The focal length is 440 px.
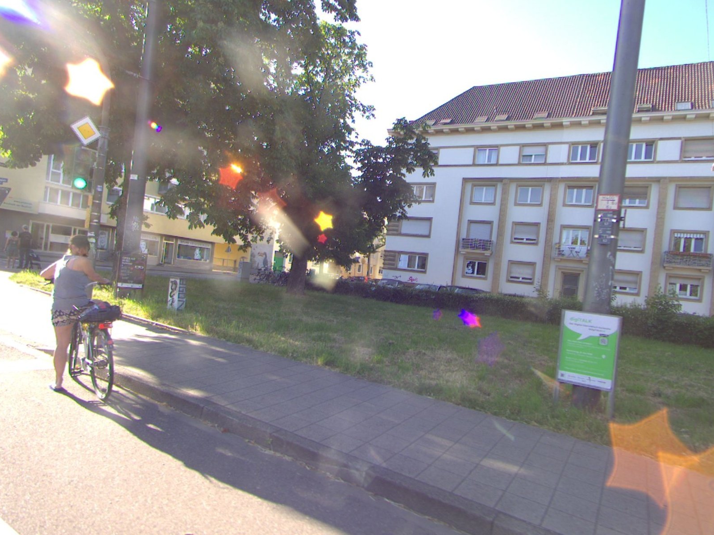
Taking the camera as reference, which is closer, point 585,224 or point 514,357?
point 514,357

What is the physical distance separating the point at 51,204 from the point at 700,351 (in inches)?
1732

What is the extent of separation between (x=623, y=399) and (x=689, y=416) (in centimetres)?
81

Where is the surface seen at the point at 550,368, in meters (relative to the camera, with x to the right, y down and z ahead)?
(3.44, 1.73, 7.66)

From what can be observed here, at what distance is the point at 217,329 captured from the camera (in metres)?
8.18

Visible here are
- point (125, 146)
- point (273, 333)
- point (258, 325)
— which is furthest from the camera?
point (125, 146)

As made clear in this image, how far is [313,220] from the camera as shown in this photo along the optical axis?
1882 cm

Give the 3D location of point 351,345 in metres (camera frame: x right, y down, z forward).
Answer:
(-0.10, 1.38, 8.01)

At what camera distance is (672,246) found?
30547mm

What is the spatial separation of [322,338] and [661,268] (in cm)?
3185

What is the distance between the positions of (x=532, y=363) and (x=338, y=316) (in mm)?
6928

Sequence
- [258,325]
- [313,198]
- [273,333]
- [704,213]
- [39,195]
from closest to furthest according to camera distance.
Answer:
[273,333]
[258,325]
[313,198]
[704,213]
[39,195]

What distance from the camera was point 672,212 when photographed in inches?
1207

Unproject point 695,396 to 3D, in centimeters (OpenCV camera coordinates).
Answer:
(550, 201, 687)

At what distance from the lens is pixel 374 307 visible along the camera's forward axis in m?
18.4

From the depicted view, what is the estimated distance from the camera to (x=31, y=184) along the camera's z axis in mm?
35015

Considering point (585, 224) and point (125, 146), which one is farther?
point (585, 224)

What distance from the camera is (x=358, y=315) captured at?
14.9 metres

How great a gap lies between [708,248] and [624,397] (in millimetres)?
30746

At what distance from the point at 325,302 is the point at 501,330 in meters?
7.03

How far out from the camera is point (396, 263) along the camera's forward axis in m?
41.2

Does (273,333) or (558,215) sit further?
(558,215)

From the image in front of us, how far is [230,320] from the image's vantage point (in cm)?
961
